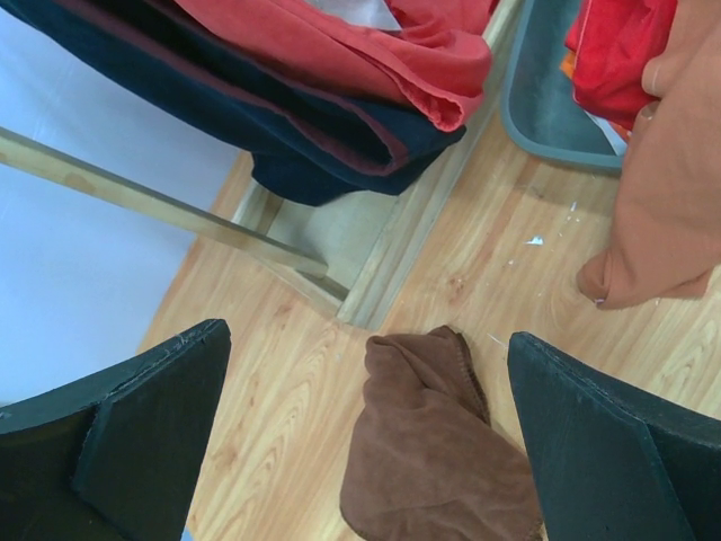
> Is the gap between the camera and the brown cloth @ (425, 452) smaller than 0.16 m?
no
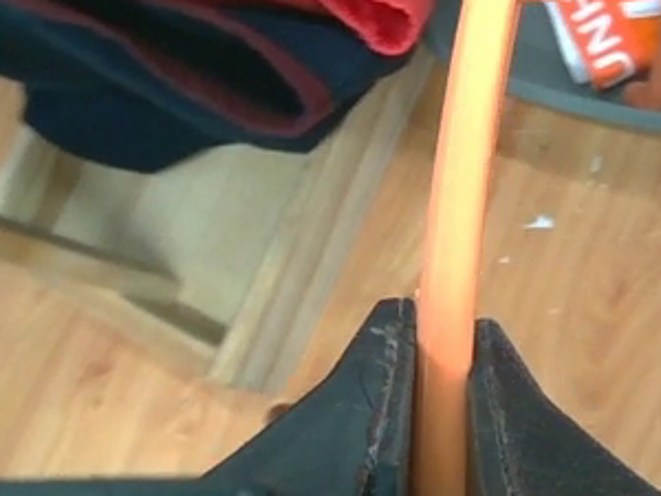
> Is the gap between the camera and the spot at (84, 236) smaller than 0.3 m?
no
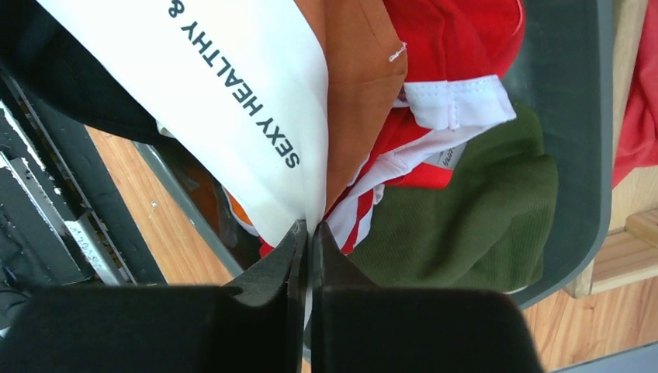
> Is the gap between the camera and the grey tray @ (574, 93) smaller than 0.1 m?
no
